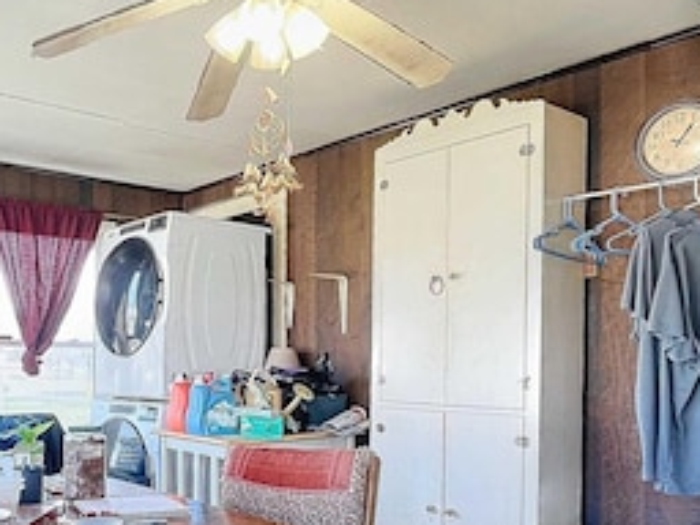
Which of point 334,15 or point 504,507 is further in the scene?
point 504,507

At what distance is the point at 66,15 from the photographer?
2.59 metres

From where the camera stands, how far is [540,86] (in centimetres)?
364

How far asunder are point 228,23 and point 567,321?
195 cm

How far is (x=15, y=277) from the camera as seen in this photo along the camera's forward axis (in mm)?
4219

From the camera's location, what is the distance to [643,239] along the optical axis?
2957 mm

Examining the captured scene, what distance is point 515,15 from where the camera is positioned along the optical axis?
9.76ft

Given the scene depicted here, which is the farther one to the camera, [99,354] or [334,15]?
[99,354]

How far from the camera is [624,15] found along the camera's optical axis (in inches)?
121

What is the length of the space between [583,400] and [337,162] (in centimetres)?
185

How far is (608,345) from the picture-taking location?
10.8ft

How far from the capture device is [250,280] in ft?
14.5

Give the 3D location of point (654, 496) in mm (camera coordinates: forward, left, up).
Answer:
(3099, -1124, -926)

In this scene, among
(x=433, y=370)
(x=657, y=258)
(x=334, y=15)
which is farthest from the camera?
(x=433, y=370)

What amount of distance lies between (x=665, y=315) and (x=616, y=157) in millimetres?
852

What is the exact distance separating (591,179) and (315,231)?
60.3 inches

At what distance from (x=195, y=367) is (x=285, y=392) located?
23.1 inches

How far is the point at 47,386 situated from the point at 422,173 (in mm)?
2681

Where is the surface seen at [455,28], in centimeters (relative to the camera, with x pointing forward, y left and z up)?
(304, -33, 83)

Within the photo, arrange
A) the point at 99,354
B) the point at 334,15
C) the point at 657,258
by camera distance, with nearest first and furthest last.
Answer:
1. the point at 334,15
2. the point at 657,258
3. the point at 99,354

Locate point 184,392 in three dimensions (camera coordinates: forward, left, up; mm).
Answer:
(3770, 880, -693)

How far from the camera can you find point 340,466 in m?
2.15

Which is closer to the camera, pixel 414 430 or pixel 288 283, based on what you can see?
pixel 414 430
